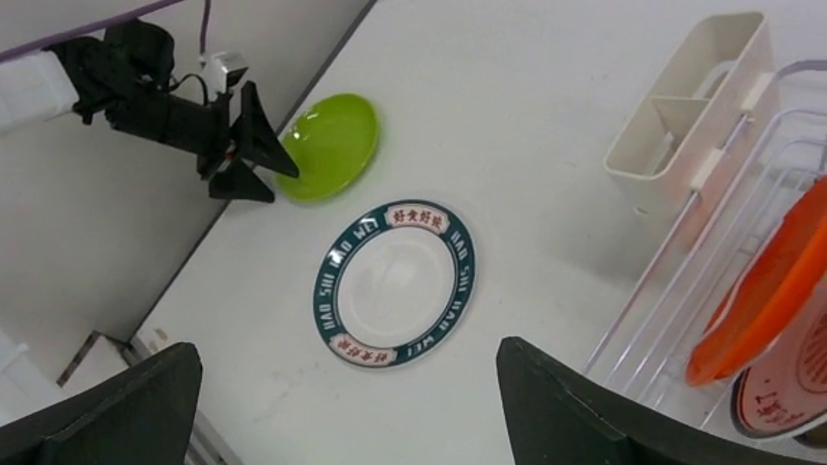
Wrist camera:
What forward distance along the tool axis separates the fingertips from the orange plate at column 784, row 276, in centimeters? 10.5 cm.
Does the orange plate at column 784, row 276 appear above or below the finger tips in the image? Above.
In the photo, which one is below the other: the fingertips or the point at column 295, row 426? The point at column 295, row 426.
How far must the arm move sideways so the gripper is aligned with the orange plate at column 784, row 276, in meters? 0.221 m to the right.
